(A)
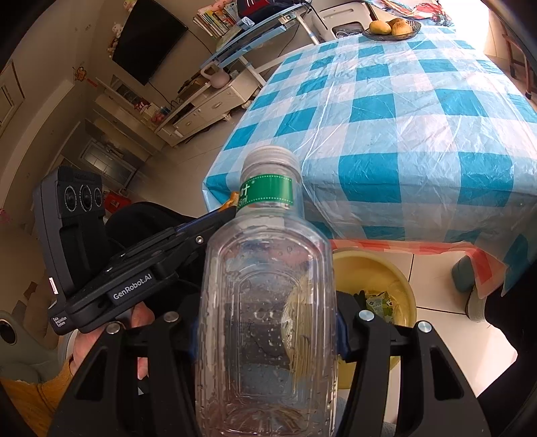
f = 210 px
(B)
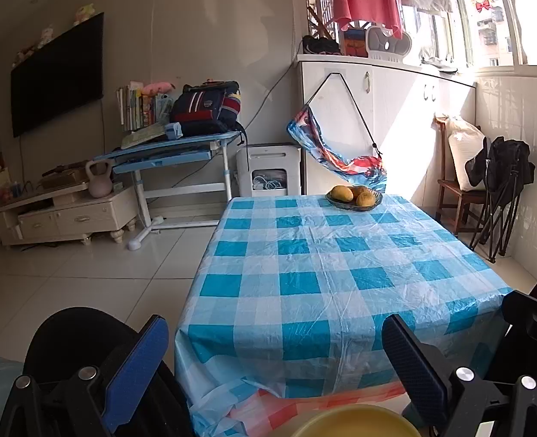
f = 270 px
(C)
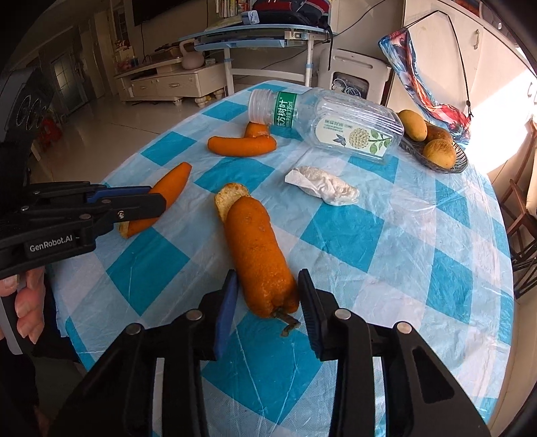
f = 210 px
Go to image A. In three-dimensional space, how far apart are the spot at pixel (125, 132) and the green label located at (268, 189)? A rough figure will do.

~5.03 metres

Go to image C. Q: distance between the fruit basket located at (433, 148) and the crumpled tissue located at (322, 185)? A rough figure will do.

~0.18 metres

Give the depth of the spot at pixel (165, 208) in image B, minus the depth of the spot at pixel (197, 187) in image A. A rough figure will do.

0.34 metres

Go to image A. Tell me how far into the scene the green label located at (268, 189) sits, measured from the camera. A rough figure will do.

~0.12 metres

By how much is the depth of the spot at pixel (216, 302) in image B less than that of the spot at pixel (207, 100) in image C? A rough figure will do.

0.97 metres

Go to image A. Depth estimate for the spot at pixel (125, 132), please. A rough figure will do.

~3.43 metres

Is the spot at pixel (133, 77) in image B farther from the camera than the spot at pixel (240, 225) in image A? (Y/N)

Y

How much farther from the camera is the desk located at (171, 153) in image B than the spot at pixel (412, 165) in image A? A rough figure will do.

1.15 metres

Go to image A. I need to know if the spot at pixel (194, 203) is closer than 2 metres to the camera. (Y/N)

Y

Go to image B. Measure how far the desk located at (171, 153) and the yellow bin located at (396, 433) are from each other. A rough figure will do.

~1.39 metres

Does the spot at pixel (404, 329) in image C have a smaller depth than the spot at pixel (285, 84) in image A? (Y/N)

Y

